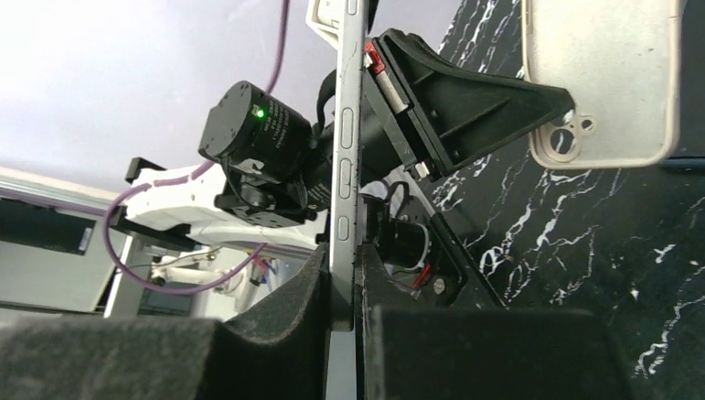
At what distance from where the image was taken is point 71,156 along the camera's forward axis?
27.90 inches

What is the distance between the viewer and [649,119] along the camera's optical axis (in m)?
0.199

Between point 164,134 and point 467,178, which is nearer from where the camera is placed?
point 467,178

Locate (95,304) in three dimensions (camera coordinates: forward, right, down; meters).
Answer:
(2.790, -1.791, 0.728)

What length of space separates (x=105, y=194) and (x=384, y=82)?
68.0cm

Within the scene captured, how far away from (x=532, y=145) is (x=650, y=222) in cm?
11.8

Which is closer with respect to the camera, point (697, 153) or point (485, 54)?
point (697, 153)

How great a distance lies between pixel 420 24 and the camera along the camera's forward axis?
2.263 feet

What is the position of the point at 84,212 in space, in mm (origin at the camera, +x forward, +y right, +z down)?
(722, -481, 23)

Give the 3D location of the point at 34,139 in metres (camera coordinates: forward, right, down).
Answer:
(0.685, -0.539, -0.102)

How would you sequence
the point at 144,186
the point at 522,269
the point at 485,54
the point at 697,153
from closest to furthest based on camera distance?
the point at 697,153 < the point at 522,269 < the point at 144,186 < the point at 485,54

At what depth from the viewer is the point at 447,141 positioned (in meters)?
0.252

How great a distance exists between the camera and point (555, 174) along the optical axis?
37.0 centimetres

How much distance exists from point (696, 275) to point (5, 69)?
0.885 m

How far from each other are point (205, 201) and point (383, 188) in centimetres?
24.9

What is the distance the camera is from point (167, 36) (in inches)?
25.30

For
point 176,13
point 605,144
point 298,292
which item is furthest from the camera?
point 176,13

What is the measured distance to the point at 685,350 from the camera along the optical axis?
238mm

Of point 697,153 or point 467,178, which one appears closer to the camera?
point 697,153

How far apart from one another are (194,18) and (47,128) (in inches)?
12.40

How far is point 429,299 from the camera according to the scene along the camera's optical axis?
19.62 inches

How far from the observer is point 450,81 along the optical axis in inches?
9.77

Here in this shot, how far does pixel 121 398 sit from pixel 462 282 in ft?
1.479
